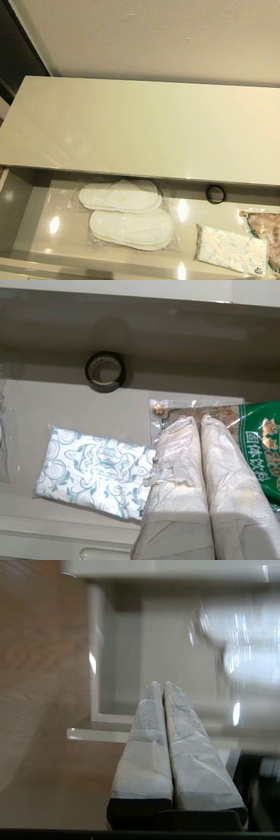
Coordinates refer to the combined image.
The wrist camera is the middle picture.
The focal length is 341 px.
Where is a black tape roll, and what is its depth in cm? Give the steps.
Position in the image: (105, 370)
Edge pixels: (97, 353), (113, 390)
Apparent span = sqrt((113 - 97)**2 + (390 - 353)**2) = 40 px
Real span ~ 6.5 cm
Distance = focal length * real span / apparent span = 341 * 6.5 / 40 = 55.4 cm
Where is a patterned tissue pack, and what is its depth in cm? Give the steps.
Position in the image: (94, 470)
Edge pixels: (45, 458), (144, 485)
Apparent span = sqrt((144 - 45)**2 + (485 - 458)**2) = 103 px
Real span ~ 14.8 cm
Distance = focal length * real span / apparent span = 341 * 14.8 / 103 = 49.0 cm
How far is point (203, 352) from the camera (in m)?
0.499
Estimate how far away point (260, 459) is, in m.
0.457
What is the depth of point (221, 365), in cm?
54.3
